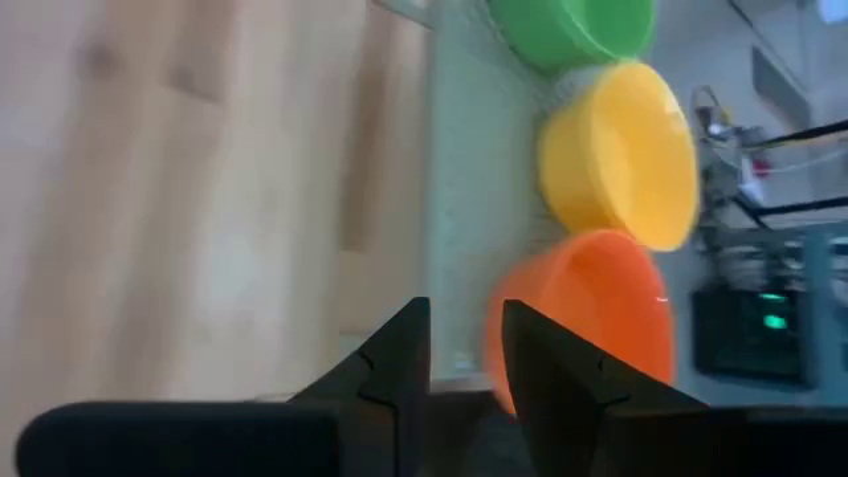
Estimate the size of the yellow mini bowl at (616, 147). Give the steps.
Actual size ≈ 9.7 cm
Opposite edges: (619, 64), (619, 228)
Size in pixels = 228 − 64 = 164 px
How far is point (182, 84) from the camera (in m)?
0.282
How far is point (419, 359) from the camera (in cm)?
7.8
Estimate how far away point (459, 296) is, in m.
0.226
